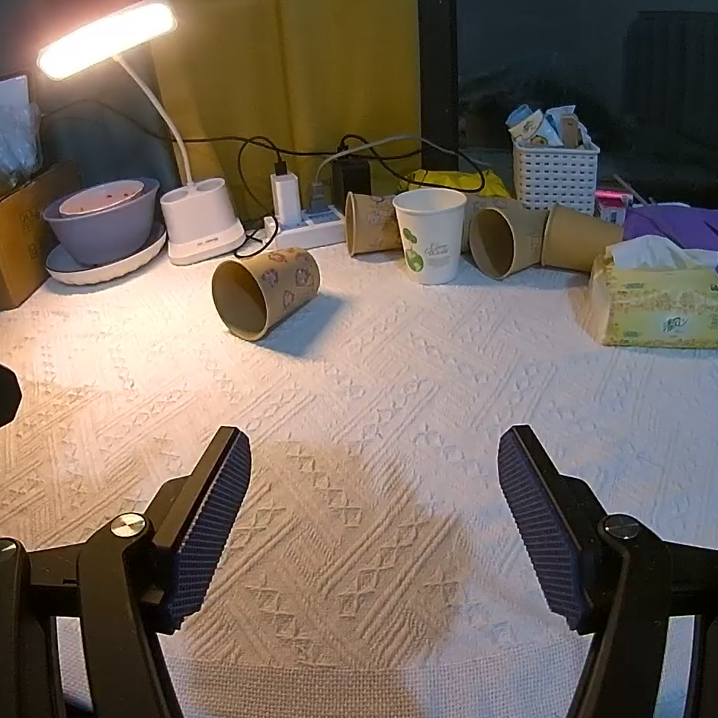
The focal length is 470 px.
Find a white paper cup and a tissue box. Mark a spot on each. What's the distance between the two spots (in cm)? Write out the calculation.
White paper cup: at (431, 235), depth: about 43.4 cm
Tissue box: at (659, 306), depth: about 32.2 cm
Offset across the image: about 18.5 cm
Depth offset = 43.4 - 32.2 = 11.2 cm
Distance = sqrt(offset across the image^2 + depth offset^2) = sqrt(18.5^2 + 11.2^2) = 21.6 cm
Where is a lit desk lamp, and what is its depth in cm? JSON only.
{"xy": [198, 222], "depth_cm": 56.6}
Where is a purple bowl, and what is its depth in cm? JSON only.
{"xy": [103, 222], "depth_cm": 47.8}
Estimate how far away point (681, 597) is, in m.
0.060
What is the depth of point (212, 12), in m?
0.462
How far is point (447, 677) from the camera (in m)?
0.161
